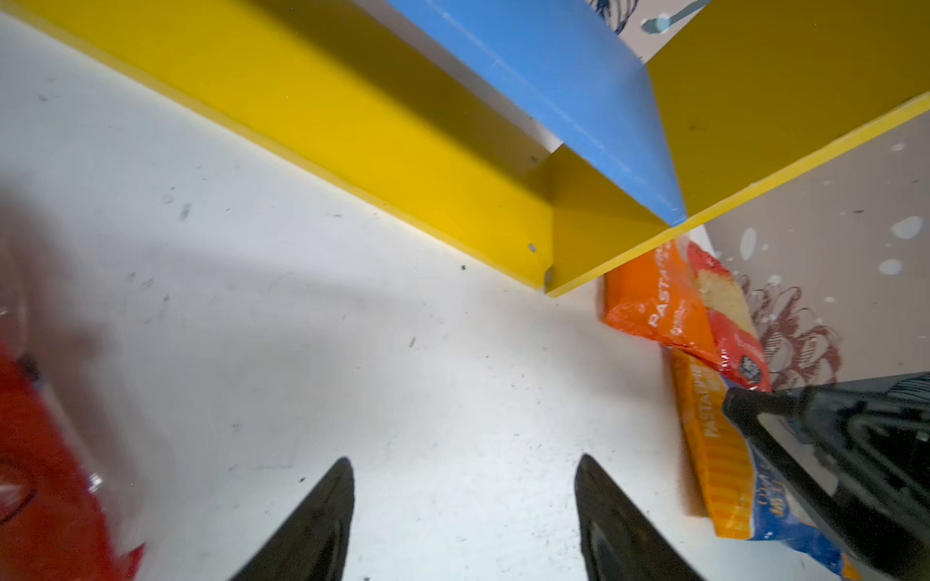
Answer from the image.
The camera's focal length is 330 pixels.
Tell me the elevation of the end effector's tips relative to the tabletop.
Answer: 128 millimetres
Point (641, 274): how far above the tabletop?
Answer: 37 millimetres
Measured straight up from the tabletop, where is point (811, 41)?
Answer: 234 millimetres
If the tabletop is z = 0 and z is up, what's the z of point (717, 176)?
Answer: 167 millimetres
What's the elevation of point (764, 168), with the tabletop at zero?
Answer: 190 millimetres
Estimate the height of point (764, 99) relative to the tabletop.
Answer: 204 millimetres
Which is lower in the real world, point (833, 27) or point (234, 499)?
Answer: point (234, 499)
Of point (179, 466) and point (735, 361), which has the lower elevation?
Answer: point (179, 466)
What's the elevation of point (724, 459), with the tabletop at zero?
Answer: 39 millimetres
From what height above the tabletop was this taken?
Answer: 219 millimetres
